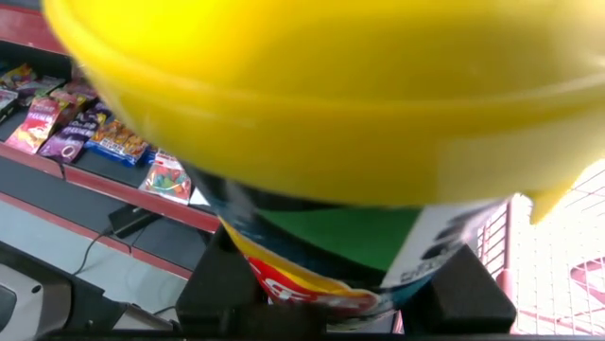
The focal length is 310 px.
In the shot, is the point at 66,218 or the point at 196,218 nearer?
the point at 196,218

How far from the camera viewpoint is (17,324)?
11.03 inches

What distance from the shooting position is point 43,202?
1150 mm

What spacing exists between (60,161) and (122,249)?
0.465m

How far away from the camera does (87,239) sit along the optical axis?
1.183 meters

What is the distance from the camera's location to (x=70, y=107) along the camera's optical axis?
0.834m

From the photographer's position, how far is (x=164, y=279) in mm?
1102

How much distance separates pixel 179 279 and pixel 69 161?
1.813ft

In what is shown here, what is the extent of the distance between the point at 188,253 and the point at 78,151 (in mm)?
452

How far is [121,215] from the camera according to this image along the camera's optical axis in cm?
108.3

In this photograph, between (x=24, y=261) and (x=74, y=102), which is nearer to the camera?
(x=24, y=261)

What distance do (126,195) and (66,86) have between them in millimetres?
455

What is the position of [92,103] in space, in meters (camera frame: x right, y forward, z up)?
(-0.583, 0.872, 0.188)

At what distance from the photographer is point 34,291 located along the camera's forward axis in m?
0.297

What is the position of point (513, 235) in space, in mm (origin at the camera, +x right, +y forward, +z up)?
(256, 366, -77)

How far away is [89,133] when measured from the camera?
31.26 inches

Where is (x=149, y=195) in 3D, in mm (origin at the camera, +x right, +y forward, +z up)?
(-331, 687, -56)

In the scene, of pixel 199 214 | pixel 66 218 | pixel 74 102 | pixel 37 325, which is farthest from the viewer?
pixel 66 218

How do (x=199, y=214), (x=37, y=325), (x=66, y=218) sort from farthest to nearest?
1. (x=66, y=218)
2. (x=199, y=214)
3. (x=37, y=325)

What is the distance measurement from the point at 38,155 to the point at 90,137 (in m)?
0.132

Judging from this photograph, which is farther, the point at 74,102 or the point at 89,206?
the point at 89,206

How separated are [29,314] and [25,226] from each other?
124.2 cm

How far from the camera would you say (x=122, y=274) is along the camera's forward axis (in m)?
1.134
